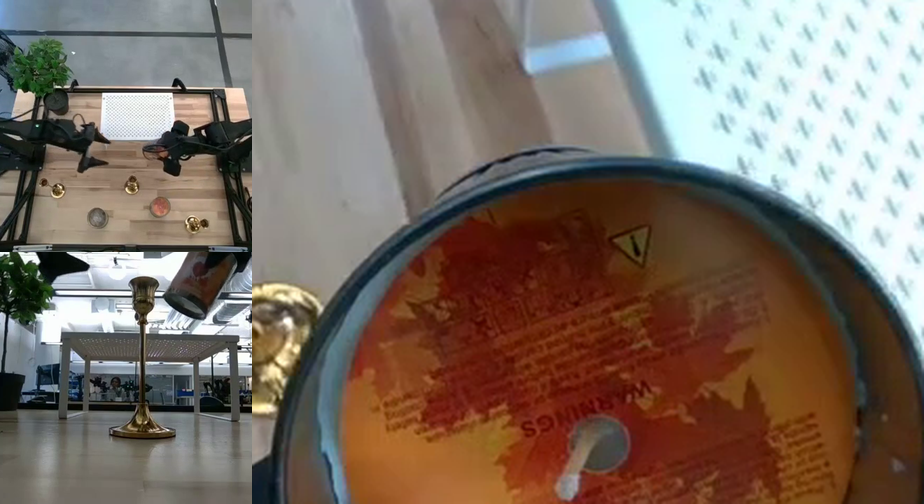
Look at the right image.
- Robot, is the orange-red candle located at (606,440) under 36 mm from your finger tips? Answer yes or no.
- Yes.
